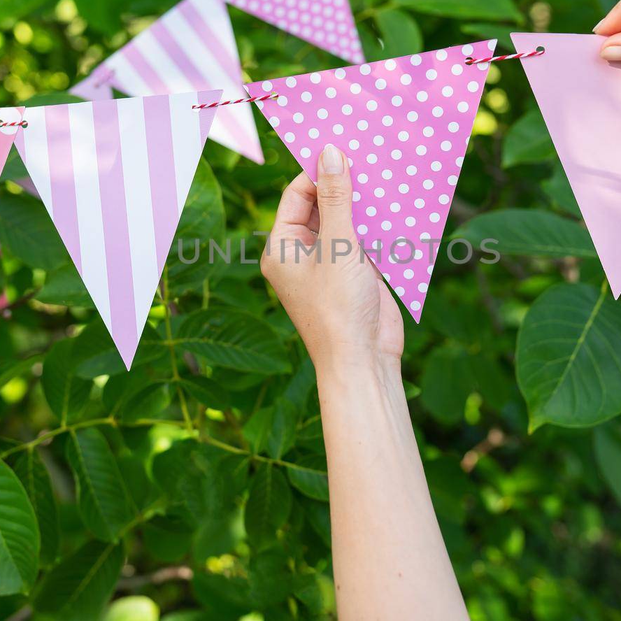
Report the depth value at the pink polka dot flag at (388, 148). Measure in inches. 23.2in
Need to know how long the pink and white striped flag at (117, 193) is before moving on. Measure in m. 0.159m
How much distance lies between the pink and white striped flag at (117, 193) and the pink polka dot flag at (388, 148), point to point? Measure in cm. 16.4cm
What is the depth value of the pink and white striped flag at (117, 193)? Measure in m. 0.579m
